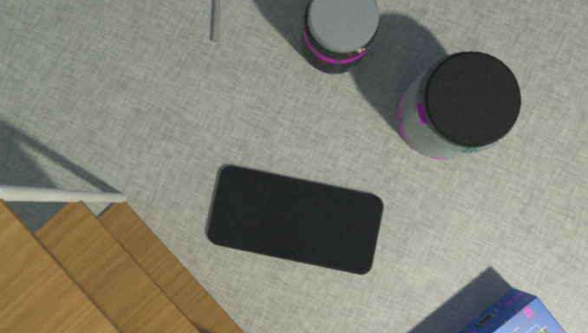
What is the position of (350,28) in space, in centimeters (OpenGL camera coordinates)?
(4.7, 11.5, -64.4)

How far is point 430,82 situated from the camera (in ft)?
2.06

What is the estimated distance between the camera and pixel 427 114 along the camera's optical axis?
0.63 m

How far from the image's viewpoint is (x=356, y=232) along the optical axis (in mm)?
739

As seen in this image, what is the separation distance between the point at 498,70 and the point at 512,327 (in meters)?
0.22

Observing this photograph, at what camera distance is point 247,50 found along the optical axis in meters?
0.75

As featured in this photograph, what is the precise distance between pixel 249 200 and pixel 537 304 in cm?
27.4

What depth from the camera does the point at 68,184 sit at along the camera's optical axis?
74.3 cm

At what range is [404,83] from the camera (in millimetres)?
756

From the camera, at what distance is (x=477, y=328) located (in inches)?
28.14

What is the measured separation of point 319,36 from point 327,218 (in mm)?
184

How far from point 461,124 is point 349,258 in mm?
184

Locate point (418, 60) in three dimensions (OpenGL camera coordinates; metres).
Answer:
(0.121, 0.103, -0.757)

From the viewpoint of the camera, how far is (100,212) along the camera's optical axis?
74.3 centimetres

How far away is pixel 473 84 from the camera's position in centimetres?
63.0

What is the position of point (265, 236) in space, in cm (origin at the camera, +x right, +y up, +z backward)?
(-2.7, -6.6, -73.7)
